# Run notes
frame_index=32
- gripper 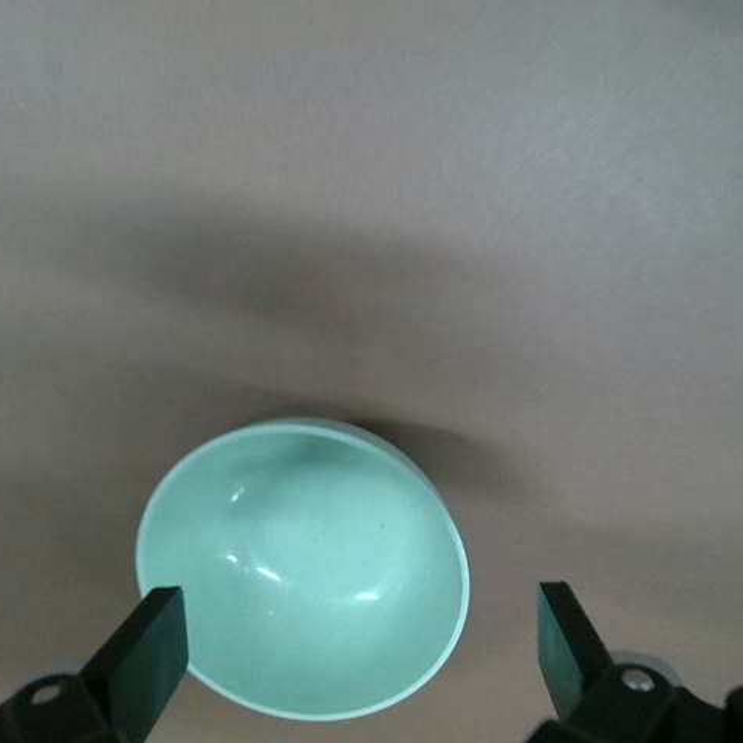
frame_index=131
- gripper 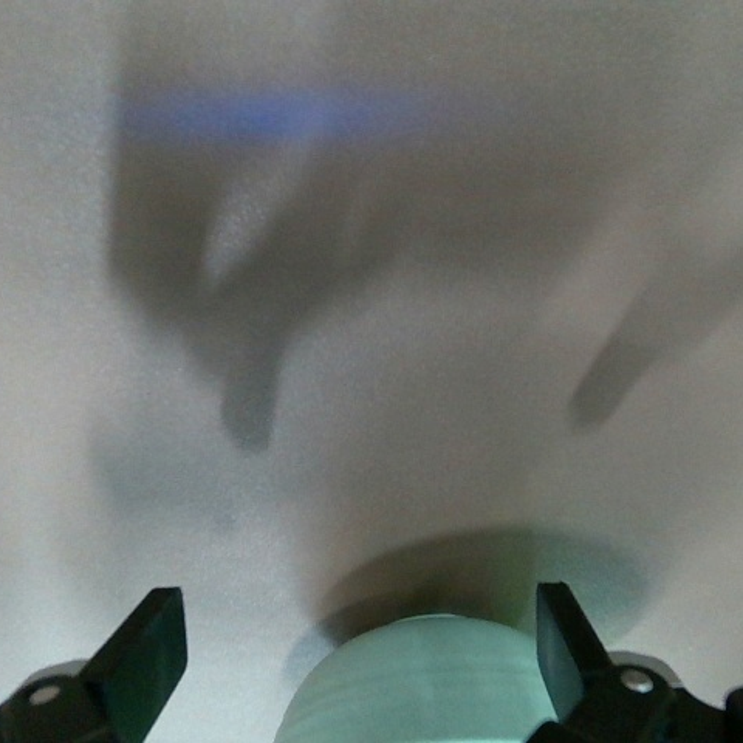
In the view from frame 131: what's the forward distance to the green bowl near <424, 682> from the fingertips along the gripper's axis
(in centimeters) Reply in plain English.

That'd be 2.0 centimetres.

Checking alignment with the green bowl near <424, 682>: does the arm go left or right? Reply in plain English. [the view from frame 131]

Right, that's it.

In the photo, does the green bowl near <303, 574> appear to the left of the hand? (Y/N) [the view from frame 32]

Y.

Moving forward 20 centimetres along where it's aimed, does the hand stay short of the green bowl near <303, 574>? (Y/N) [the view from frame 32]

N.

